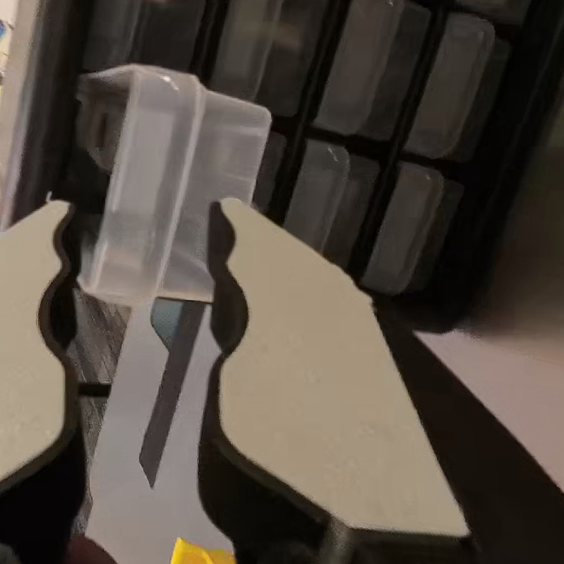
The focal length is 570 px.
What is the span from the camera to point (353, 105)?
0.223 meters

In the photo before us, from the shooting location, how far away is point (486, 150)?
271 millimetres

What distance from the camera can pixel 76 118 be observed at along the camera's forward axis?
0.173 metres

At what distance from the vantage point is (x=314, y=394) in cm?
8.2

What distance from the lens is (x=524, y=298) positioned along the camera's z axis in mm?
274

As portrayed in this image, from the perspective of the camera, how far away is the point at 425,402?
0.085m

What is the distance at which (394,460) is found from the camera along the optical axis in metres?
0.076
